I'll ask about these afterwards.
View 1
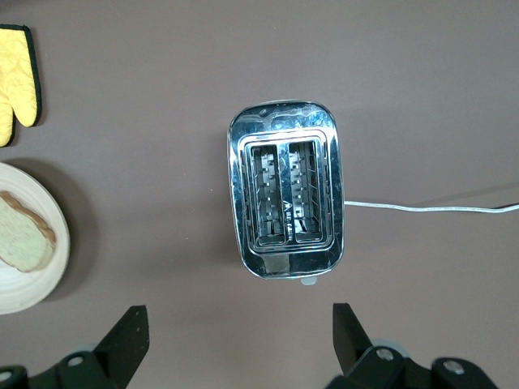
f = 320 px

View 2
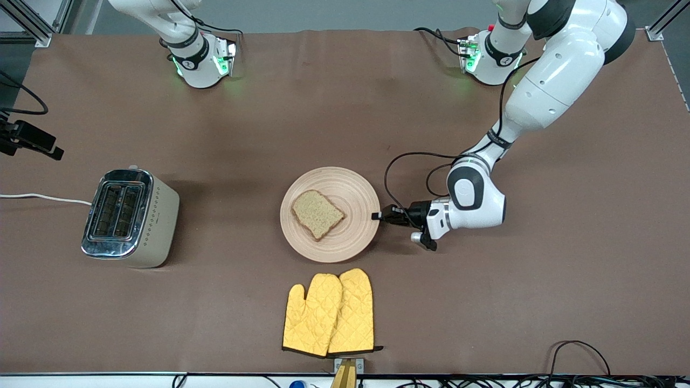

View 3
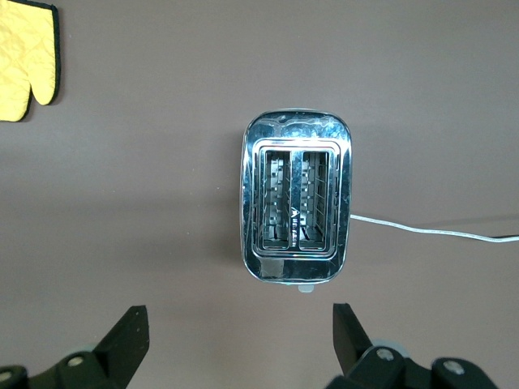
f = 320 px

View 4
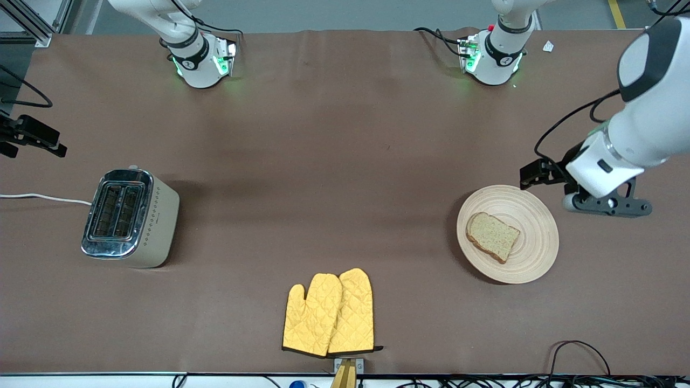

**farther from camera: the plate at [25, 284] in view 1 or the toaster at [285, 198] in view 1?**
That would be the plate.

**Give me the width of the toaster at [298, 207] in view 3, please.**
Roughly 0.155 meters.

